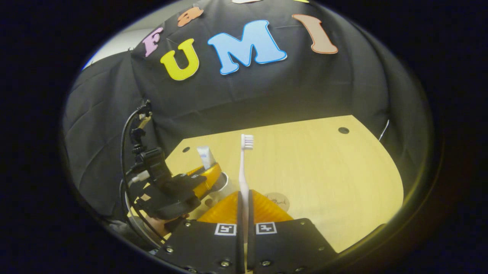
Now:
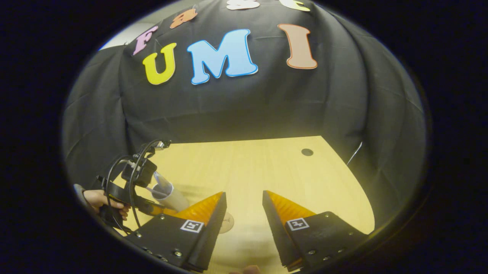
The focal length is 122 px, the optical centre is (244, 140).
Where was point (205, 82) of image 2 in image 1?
[235, 71]
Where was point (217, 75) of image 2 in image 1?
[247, 63]
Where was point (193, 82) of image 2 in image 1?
[222, 72]
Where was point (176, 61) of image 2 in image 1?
[199, 55]
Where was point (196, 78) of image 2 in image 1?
[225, 69]
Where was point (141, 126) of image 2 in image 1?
[170, 123]
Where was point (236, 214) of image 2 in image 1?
[290, 196]
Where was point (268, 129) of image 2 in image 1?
[304, 112]
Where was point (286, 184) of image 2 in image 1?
[331, 161]
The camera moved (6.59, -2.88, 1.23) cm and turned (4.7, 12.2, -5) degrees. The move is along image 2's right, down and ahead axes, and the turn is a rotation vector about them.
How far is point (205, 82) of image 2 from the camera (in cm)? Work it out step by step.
Same point in image 1: (235, 71)
Lens distortion: too large to triangulate
Depth by eye: about 50.9 cm
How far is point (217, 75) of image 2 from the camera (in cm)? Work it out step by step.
Same point in image 1: (247, 63)
Lens distortion: too large to triangulate
Depth by eye: about 48.3 cm
